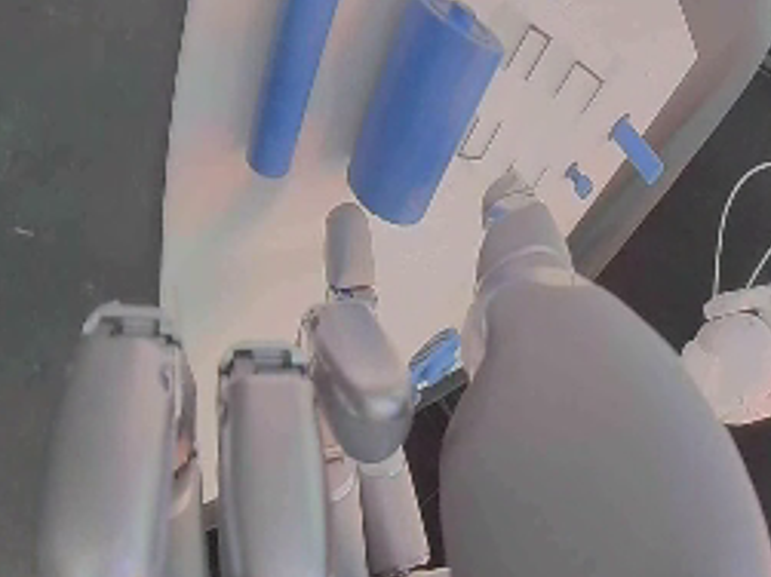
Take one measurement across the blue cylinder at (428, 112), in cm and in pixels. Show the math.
Physical span ≈ 3.0 cm
Edges: (375, 92), (464, 127)
Apparent span = √((464 - 375)² + (127 - 92)²) = 96 px
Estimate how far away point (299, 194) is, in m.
0.148
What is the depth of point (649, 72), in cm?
26.1
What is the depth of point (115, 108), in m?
0.085
